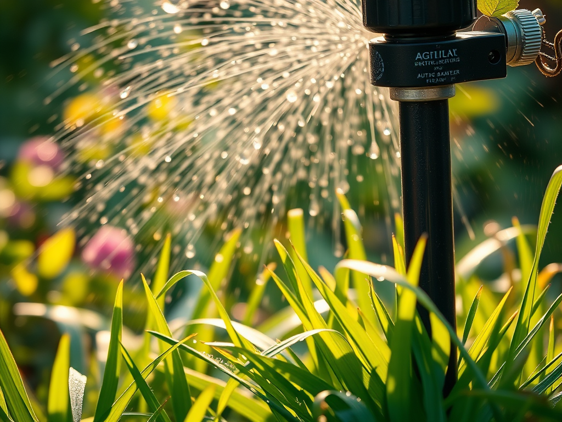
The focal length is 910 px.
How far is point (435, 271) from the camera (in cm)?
48.6
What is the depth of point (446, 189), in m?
0.479
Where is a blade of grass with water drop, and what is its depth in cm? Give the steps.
Position in the image: (337, 353)
Edges: (273, 273), (381, 406)
Apparent size = sqrt((381 - 273)^2 + (406 - 273)^2) = 171 px
True size ≈ 9.2 cm
Depth = focal length * true size / apparent size = 910 * 9.2 / 171 = 49.0 cm
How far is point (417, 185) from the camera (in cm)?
47.7
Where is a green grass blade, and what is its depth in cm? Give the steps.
Position in the image: (421, 300)
Edges: (344, 259), (488, 387)
Apparent size = sqrt((488 - 344)^2 + (387 - 259)^2) = 193 px
True size ≈ 8.6 cm
Depth = focal length * true size / apparent size = 910 * 8.6 / 193 = 40.5 cm
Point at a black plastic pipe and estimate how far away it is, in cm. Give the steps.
Position in the image: (428, 207)
Edges: (420, 101), (447, 394)
Apparent size = sqrt((447 - 420)^2 + (394 - 101)^2) = 294 px
True size ≈ 15.4 cm
Depth = focal length * true size / apparent size = 910 * 15.4 / 294 = 47.7 cm
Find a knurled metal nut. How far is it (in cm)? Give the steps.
Position in the image: (526, 37)
Edges: (524, 9), (528, 64)
Apparent size = sqrt((528 - 524)^2 + (64 - 9)^2) = 55 px
True size ≈ 2.9 cm
Depth = focal length * true size / apparent size = 910 * 2.9 / 55 = 48.0 cm
